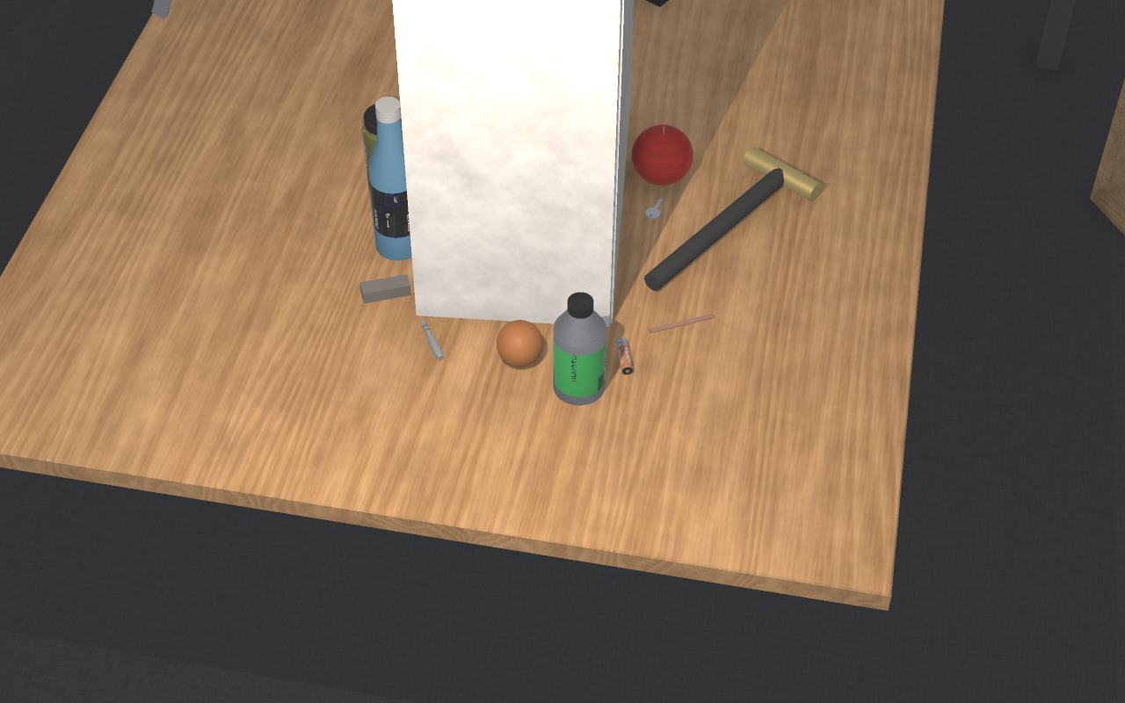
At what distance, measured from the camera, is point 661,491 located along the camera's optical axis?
6.834ft

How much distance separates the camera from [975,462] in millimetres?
2912

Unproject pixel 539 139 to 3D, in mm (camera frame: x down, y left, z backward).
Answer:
(-237, 26, -2048)

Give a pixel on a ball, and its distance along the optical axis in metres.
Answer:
(519,343), 2.172 metres

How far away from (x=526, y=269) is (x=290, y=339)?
305mm

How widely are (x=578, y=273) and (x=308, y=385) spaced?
35.0 cm

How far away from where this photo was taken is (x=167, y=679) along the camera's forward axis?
2628 mm

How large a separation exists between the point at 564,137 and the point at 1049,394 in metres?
1.294

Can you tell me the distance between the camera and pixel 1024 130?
3.471 meters

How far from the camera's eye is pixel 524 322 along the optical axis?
7.186ft

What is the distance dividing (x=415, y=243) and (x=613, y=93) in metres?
0.335

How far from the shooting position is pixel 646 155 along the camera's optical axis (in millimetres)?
2390

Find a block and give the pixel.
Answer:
(385, 288)

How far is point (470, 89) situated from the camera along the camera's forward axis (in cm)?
200.3

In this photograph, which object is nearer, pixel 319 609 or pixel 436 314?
pixel 436 314

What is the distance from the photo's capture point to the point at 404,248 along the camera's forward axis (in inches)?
91.51

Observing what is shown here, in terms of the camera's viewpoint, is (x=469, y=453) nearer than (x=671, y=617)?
Yes

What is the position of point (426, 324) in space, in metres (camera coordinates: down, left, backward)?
(-0.033, 0.167, -2.250)

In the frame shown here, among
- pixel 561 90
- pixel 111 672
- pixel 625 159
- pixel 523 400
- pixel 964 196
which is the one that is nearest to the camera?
pixel 561 90
